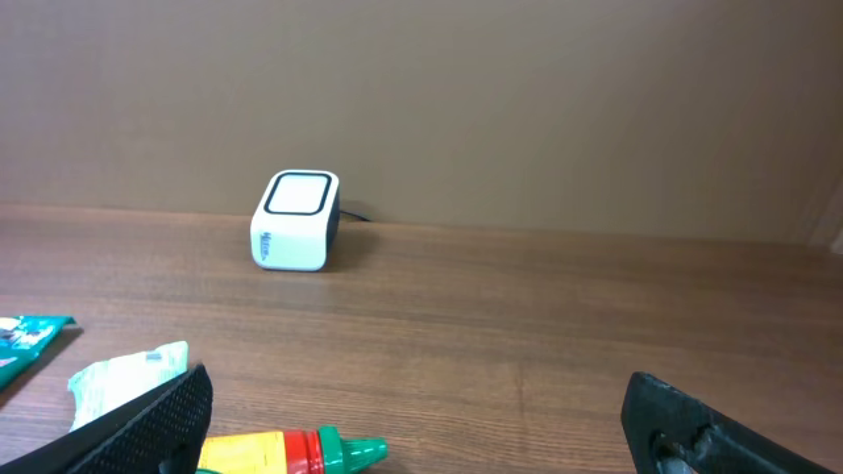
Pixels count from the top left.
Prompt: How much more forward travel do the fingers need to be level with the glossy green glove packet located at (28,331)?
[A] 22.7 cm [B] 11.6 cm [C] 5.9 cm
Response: [A]

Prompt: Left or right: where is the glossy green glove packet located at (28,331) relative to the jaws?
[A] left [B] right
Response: [A]

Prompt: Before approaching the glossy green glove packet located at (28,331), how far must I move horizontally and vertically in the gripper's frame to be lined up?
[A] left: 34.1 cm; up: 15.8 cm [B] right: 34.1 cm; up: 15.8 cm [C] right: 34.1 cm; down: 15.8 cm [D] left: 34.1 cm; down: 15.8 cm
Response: [D]

